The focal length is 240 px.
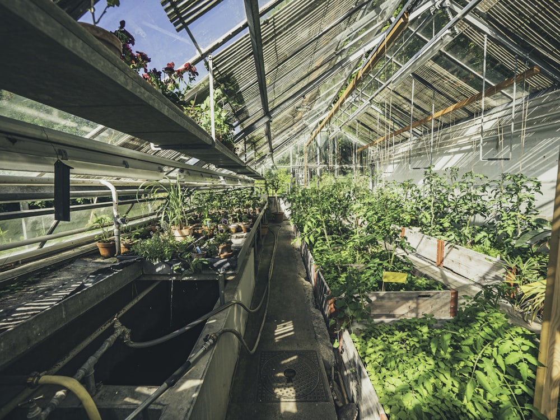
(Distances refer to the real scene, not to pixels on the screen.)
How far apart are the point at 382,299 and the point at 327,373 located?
0.95m

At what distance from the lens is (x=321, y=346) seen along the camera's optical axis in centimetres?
286

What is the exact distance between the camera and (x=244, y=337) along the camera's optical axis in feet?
10.2

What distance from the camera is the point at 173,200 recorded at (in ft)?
9.37

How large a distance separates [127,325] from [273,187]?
1183 cm

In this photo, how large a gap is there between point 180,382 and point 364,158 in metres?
13.9

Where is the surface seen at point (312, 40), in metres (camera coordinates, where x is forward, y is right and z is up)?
(3.48, 0.47, 2.45)

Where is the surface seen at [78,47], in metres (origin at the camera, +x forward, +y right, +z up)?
(0.64, -0.54, 0.43)

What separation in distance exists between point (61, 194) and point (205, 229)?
2323mm

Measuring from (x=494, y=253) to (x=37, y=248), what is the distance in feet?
20.2

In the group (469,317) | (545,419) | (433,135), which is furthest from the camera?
(433,135)

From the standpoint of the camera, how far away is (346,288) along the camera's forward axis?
211cm

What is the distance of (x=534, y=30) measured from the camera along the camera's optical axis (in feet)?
12.0

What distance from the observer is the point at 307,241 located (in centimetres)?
364

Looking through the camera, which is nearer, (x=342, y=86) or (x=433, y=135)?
(x=342, y=86)

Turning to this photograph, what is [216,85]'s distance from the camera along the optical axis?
121 inches

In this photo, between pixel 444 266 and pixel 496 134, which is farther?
pixel 496 134

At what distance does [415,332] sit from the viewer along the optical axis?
6.22ft

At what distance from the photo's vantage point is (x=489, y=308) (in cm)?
172

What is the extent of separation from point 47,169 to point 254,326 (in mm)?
2906

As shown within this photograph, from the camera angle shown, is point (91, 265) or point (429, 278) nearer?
point (91, 265)

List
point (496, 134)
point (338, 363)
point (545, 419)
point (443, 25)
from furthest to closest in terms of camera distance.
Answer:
point (496, 134) > point (443, 25) > point (338, 363) > point (545, 419)

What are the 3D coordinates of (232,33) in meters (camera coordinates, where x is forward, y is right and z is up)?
(2.30, -0.45, 1.68)
